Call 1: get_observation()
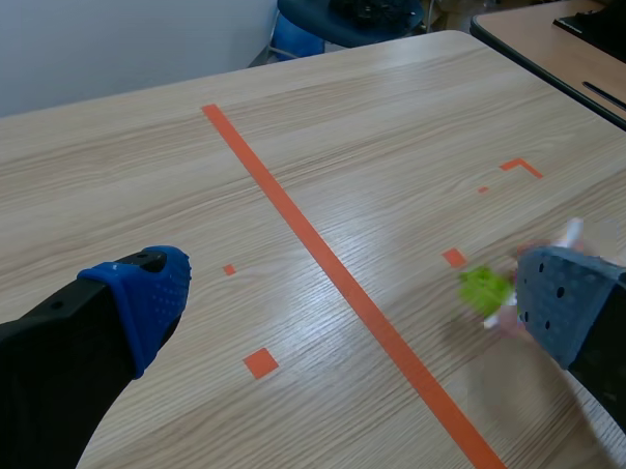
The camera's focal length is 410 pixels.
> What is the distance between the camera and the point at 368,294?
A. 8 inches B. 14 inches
B.
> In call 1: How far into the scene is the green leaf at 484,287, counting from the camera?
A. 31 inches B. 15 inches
B.
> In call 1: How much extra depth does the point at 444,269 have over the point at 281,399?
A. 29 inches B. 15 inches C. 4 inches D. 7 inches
C.
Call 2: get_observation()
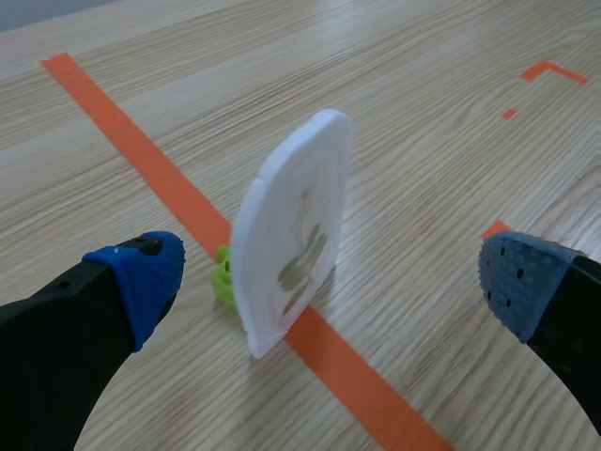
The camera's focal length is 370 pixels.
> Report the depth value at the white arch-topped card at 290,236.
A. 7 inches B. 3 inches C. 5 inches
C.
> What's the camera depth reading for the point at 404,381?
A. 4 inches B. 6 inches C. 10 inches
B.
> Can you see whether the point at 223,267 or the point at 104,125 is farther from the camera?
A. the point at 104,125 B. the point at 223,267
A.
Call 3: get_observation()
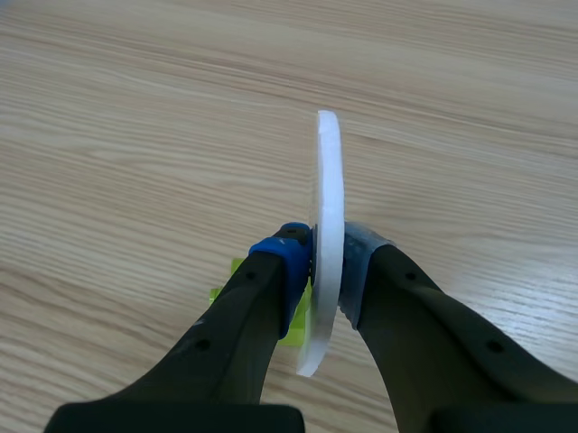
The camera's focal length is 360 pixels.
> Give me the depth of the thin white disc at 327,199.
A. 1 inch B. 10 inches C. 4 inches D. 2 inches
C.
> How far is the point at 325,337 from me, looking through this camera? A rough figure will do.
5 inches
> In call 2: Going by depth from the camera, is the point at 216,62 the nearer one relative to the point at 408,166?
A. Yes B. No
B.
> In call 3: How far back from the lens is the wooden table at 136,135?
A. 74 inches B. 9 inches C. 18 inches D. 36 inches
B.
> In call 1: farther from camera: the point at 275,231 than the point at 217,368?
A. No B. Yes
B.
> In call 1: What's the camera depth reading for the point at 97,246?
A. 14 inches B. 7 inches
A.
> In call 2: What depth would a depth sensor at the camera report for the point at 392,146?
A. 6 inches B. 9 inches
B.
